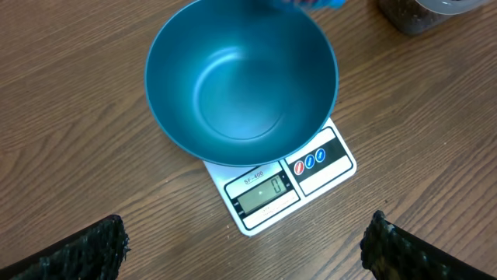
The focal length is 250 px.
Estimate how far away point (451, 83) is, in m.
0.336
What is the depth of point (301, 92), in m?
0.274
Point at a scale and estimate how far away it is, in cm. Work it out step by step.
Location: (265, 190)
Edge pixels: (224, 201), (342, 138)
Apparent span = √((342 − 224)² + (201 − 138)²) = 134 px
Real span ≈ 15.1 cm
Depth = focal length × real span ÷ apparent span = 250 × 15.1 ÷ 134 = 28.2 cm
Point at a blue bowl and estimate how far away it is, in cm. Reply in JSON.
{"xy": [242, 71], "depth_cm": 29.5}
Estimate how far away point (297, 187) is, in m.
0.280
